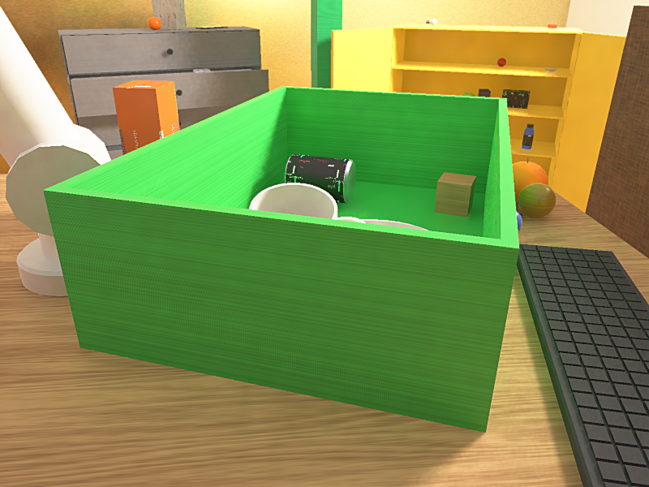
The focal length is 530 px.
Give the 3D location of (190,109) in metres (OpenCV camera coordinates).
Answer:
(-0.664, -0.660, 2.622)

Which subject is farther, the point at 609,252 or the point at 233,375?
the point at 609,252

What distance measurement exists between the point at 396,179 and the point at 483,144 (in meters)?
0.17

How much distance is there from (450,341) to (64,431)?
0.33 m

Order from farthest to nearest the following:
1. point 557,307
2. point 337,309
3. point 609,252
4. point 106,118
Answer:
point 106,118 > point 609,252 > point 557,307 > point 337,309

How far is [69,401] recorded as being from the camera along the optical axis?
18.54 inches

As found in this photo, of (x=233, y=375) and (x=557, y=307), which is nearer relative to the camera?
(x=233, y=375)

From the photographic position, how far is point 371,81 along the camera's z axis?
7.808ft

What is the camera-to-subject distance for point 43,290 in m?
0.62

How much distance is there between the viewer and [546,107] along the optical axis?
2.50 m

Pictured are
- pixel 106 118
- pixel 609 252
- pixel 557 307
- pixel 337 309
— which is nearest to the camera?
pixel 337 309

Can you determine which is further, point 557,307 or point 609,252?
point 609,252

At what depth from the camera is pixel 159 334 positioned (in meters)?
0.50

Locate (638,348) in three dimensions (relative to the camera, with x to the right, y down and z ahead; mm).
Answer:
(307, 103, 518)

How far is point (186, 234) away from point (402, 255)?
18.1 centimetres

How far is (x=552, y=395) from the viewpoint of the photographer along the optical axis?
0.48 metres

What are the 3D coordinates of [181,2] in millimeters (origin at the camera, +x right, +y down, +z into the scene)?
(-678, -1142, 2508)

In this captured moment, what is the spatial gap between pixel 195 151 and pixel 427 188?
0.46 metres

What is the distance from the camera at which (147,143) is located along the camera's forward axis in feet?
2.68

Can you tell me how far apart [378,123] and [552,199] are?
0.32 m

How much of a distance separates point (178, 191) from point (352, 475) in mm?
410

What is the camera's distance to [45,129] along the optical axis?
22.67 inches

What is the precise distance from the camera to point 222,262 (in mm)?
445
